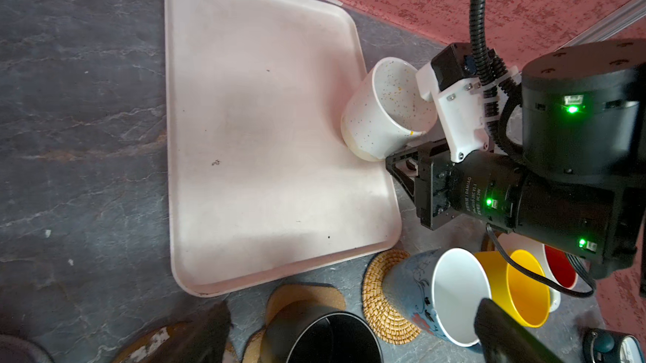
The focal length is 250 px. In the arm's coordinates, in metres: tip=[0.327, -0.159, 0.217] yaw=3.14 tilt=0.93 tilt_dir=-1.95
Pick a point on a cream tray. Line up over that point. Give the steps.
Cream tray: pixel (250, 124)
Spot straight below the gripper: (264, 293)
Error right in the image ≈ -0.039 m
Error up in the image ≈ 0.180 m
Image right, in the arm's axes = (cos(yaw), sin(yaw)) = (cos(3.14), sin(3.14)) = (-1.000, 0.002)
Image up, in the arm's axes = (-sin(yaw), cos(yaw)) = (-0.002, -1.000)
Move = error right × image right + error up × image up = -0.039 × (-1.000, 0.002) + 0.180 × (-0.002, -1.000) = (0.039, -0.180) m
New position = tip + move = (0.327, -0.159) + (0.039, -0.180) = (0.366, -0.339) m
Length of the move = √(0.039² + (-0.180)²) = 0.184 m
Lined up before the move (within 0.02 m)? 0.184 ≥ 0.02, so no
